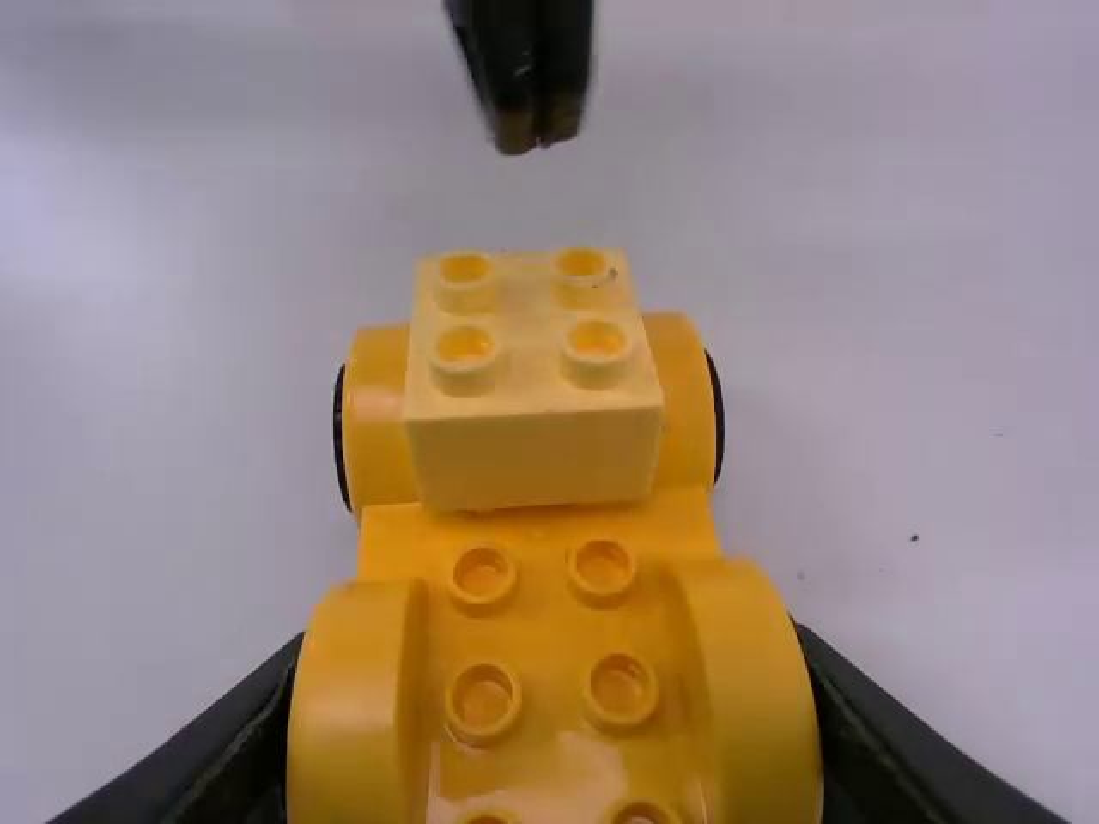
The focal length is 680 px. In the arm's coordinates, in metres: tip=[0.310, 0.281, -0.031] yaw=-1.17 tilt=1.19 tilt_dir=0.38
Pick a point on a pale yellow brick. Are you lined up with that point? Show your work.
Pale yellow brick: at (534, 414)
Where the gripper would land if it went straight down: (556, 666)
Offset right in the image ≈ -0.003 m
Offset up in the image ≈ 0.019 m
Image right, in the arm's axes = (cos(yaw), sin(yaw)) = (cos(-1.17), sin(-1.17)) = (0.390, -0.921)
Image up, in the arm's axes = (-sin(yaw), cos(yaw)) = (0.921, 0.390)
Move = offset right * image right + offset up * image up = -0.003 * (0.390, -0.921) + 0.019 * (0.921, 0.390) = (0.016, 0.010) m
Target = tip + move = (0.310, 0.281) + (0.016, 0.010) = (0.326, 0.291) m
Length of the move = sqrt(0.016^2 + 0.010^2) = 0.019 m
Lined up (within 0.02 m)? 0.019 < 0.02, so yes
